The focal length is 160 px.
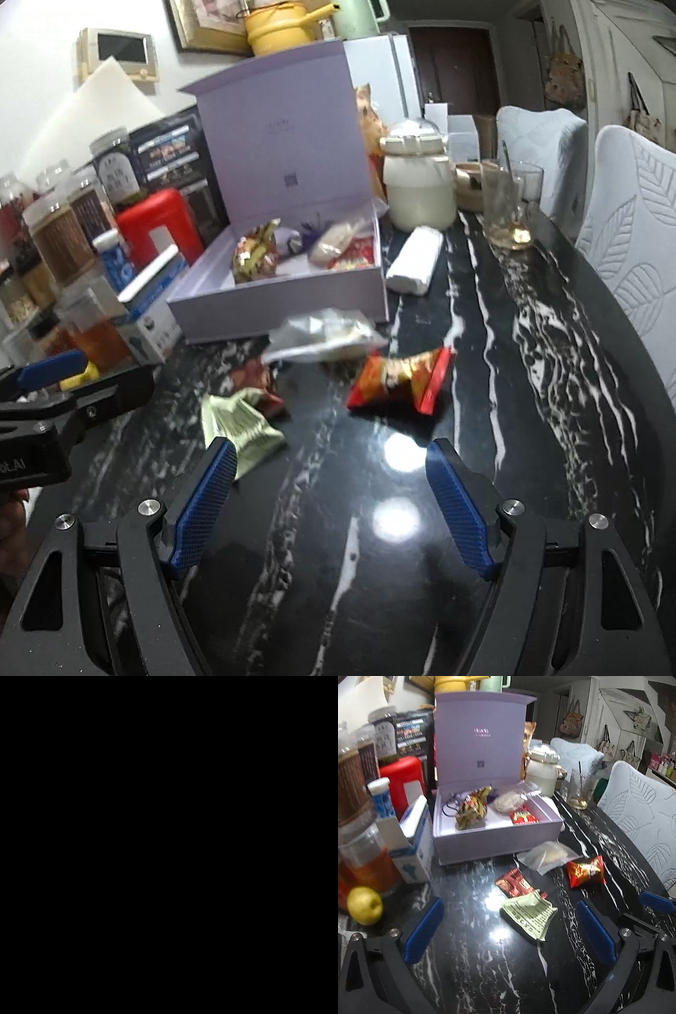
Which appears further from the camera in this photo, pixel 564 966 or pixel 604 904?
pixel 604 904

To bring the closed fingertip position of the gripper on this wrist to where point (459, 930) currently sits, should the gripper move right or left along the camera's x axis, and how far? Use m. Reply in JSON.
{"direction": "left", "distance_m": 0.060}

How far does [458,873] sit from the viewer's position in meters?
0.24

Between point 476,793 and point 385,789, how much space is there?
0.17m

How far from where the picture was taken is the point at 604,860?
28.9cm

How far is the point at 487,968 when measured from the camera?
139mm

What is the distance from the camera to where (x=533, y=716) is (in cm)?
280.4

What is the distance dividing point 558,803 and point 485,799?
0.26 metres

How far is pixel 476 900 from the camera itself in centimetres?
20.7

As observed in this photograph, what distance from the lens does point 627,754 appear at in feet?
5.21

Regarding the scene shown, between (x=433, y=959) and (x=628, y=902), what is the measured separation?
318 mm

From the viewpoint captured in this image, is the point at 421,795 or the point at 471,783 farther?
the point at 471,783

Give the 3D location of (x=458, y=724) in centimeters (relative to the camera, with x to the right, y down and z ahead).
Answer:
(-11.4, -28.2, 28.2)

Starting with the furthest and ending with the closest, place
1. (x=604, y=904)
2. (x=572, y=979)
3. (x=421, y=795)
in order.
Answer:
(x=421, y=795)
(x=604, y=904)
(x=572, y=979)

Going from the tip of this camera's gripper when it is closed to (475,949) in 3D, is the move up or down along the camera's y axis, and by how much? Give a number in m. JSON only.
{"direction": "down", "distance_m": 0.082}

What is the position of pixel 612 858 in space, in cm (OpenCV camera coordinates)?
(23.3, 2.7, 29.6)

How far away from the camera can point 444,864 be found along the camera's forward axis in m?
0.25

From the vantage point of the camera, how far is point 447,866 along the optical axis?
245mm

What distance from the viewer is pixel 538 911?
182mm

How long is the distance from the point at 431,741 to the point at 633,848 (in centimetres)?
59.3

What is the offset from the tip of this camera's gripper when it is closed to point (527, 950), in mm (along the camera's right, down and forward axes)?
(22, 85, 30)

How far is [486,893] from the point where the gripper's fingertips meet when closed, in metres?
0.10

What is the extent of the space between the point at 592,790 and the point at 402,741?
0.51 metres

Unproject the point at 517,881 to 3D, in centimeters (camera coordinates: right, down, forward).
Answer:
(1.6, 5.3, 22.6)

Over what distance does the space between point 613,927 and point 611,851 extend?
0.31m

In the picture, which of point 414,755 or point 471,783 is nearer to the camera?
point 414,755

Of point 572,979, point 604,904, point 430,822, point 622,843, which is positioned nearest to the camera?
point 572,979
